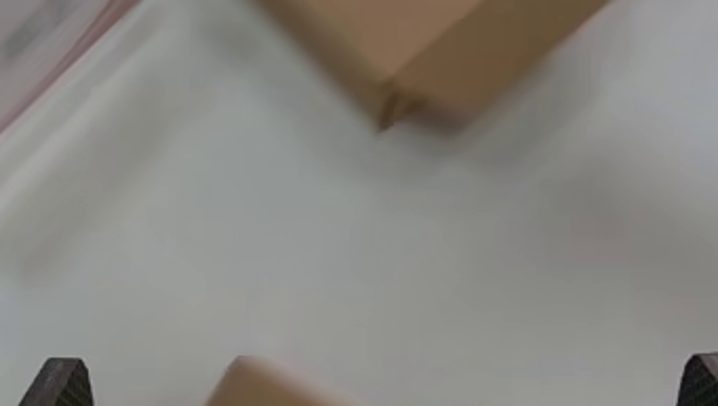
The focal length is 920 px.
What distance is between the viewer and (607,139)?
48.5 cm

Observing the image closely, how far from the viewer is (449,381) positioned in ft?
1.396

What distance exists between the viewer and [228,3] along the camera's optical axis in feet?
1.640

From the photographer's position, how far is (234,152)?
46.4cm

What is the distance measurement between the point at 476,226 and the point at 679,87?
0.137 m

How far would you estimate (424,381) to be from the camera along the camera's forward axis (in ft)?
1.392

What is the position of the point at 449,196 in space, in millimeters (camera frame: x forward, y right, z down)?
(463, 44, -2)

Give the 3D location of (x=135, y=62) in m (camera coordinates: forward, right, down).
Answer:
(0.481, -0.116, -0.072)

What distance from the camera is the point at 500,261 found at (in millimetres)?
452

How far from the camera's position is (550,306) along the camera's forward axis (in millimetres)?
446

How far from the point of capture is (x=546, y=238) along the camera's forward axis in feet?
1.508

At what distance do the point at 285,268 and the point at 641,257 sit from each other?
6.93 inches

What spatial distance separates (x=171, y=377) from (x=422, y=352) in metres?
0.118

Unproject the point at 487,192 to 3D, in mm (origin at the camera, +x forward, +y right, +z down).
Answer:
(466, 63, -4)

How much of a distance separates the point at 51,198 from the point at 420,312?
0.617 ft

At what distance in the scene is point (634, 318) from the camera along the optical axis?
44.8 cm

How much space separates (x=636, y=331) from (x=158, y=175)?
0.245 meters

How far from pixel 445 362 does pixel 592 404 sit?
72 millimetres
